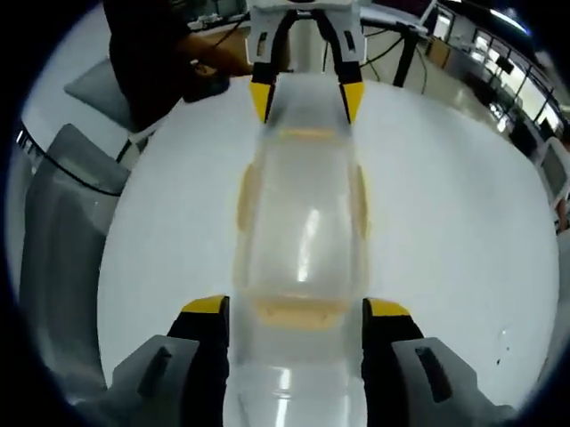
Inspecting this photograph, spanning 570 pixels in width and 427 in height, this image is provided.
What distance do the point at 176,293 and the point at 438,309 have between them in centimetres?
25.7

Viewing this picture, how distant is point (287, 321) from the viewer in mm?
137

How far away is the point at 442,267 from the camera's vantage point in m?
0.144

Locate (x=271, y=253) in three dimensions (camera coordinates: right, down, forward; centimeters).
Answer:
(-1.8, 3.2, 16.0)

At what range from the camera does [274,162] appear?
0.198 meters

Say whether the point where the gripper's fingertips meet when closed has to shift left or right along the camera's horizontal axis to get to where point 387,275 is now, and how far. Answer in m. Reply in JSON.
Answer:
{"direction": "right", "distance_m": 0.073}

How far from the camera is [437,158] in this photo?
0.197 m

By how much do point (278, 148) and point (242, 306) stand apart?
0.555ft

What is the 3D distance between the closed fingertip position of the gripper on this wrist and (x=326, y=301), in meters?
0.026

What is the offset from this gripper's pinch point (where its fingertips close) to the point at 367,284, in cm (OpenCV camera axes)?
(5.3, 0.3, 1.7)

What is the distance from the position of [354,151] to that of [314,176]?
0.061 meters

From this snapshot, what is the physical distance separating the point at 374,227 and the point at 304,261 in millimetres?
73

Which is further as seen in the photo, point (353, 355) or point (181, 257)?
point (181, 257)

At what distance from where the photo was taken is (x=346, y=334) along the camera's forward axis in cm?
13.0

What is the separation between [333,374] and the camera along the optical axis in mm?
115

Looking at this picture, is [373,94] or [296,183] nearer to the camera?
[296,183]

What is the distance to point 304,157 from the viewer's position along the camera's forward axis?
0.199m

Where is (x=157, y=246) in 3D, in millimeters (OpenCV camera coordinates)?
(-147, 33, 166)

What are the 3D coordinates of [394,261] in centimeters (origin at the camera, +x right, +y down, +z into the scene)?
(9.3, 4.1, 15.1)

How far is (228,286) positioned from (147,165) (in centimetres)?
22.4

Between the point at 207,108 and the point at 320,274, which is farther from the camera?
the point at 207,108

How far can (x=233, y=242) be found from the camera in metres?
0.165

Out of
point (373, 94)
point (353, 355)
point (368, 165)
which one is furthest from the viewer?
point (373, 94)

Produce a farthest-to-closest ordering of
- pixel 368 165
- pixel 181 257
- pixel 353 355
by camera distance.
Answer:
pixel 368 165, pixel 181 257, pixel 353 355

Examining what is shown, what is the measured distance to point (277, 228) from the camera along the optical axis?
0.169 meters

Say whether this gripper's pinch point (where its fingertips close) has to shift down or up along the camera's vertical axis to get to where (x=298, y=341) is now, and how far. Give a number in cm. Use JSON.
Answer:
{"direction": "down", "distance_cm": 4.7}

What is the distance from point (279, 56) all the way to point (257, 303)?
0.228 m
